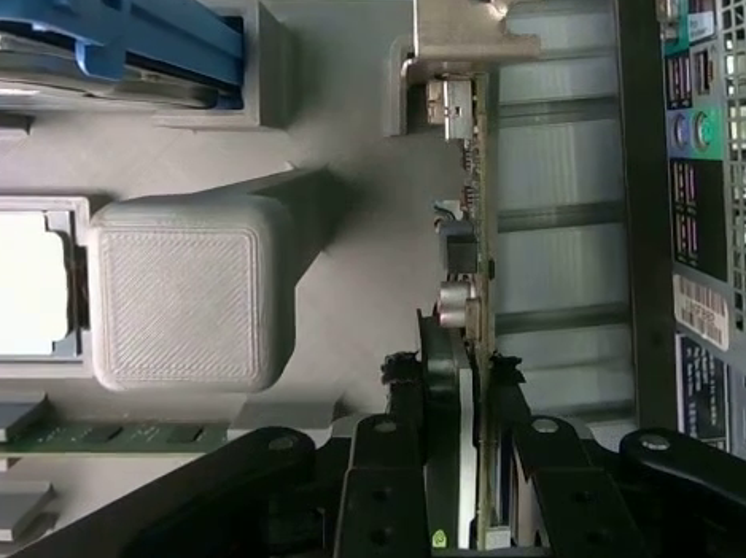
Width across the grey parts holder at (193, 272), please. No need to be exact. Say it as you would aloud. Three centimetres
Estimate depth: the grey parts holder at (193, 272). No need to be exact. Say it as you would aloud. Nine centimetres
